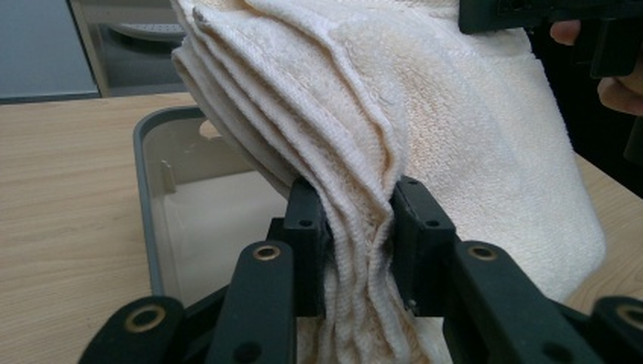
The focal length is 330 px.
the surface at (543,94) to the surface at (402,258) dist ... 6.5 in
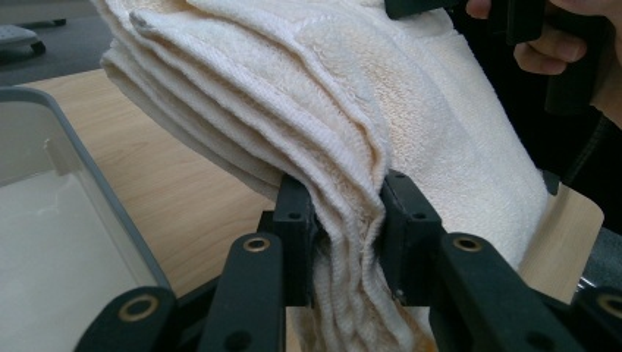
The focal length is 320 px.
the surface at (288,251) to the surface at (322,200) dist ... 0.8 in
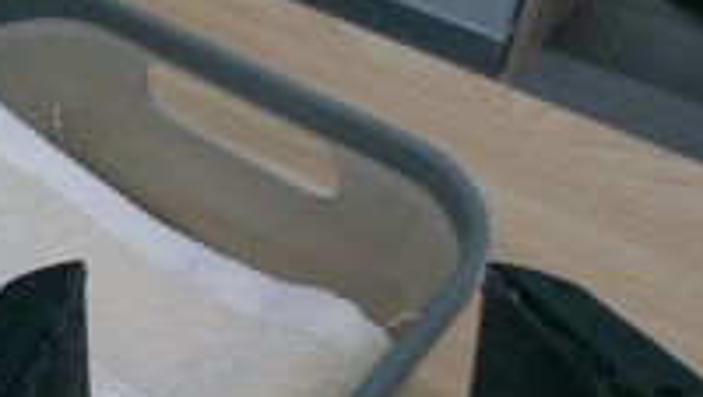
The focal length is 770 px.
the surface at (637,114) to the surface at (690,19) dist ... 14.4 in
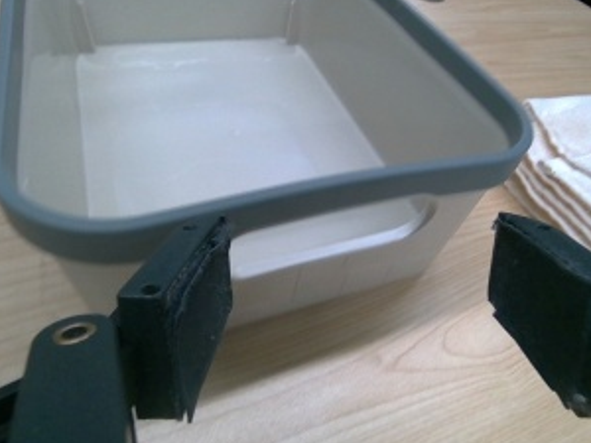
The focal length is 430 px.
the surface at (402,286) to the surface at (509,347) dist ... 2.3 in
